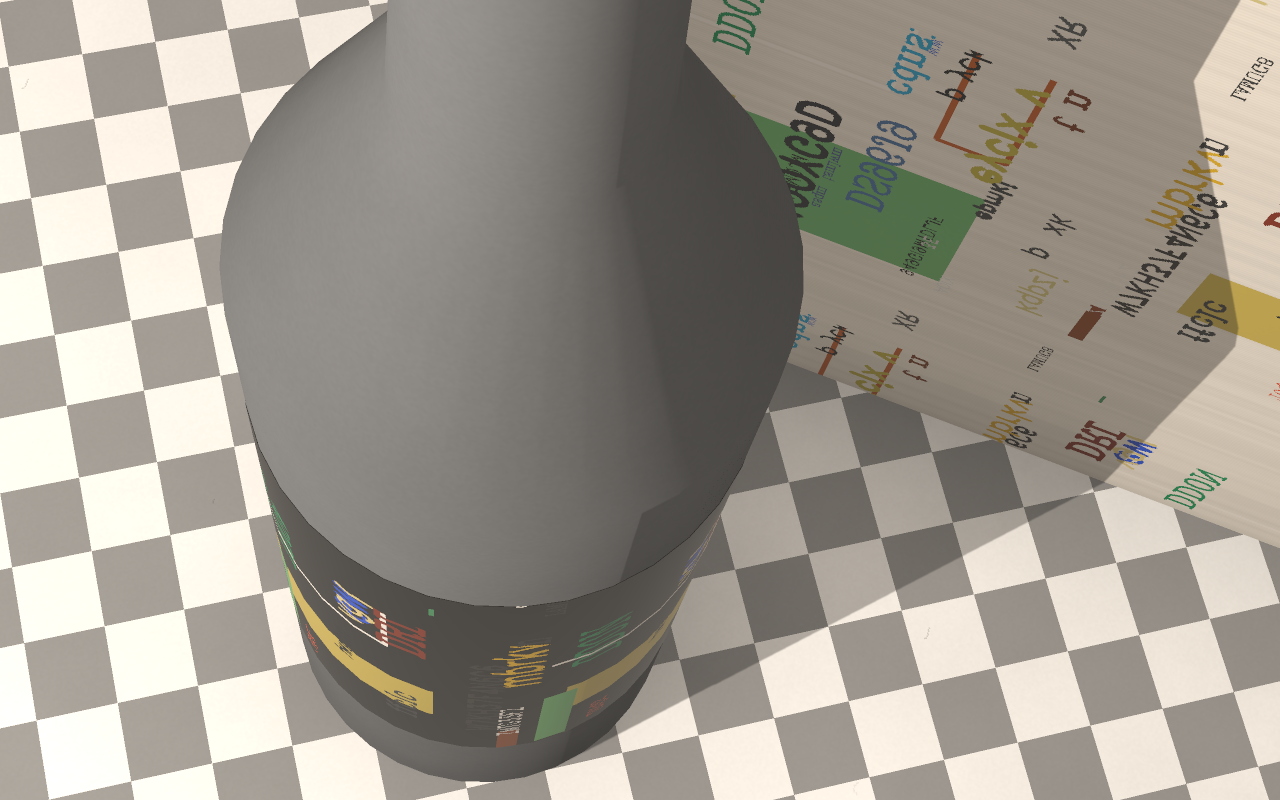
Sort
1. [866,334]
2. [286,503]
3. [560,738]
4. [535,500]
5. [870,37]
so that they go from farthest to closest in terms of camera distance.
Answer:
[866,334]
[560,738]
[870,37]
[286,503]
[535,500]

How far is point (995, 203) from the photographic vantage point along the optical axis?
15.27 inches

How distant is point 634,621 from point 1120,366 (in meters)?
0.131

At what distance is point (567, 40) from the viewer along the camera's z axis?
203 mm

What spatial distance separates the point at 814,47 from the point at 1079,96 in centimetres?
4.4

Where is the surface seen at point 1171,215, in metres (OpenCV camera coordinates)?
(0.089, -0.031, 0.370)

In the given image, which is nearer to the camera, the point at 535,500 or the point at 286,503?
the point at 535,500

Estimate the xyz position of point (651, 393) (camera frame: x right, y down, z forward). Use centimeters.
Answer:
(0.1, -0.1, 26.4)

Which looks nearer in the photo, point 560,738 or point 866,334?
point 560,738

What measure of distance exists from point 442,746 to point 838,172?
0.130 meters

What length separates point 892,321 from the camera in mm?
448

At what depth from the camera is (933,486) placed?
0.481 metres

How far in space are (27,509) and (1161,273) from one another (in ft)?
0.771

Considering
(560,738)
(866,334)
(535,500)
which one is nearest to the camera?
(535,500)

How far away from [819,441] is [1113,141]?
141 millimetres

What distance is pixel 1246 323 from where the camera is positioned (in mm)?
395

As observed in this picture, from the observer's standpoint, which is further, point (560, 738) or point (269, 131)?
point (560, 738)

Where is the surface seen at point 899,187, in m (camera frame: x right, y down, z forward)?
(0.046, -0.038, 0.395)

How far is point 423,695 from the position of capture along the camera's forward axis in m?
0.376

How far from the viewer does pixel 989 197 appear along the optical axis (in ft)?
1.269

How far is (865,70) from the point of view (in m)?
0.363

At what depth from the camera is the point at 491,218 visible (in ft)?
0.777

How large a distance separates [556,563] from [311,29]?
0.246m
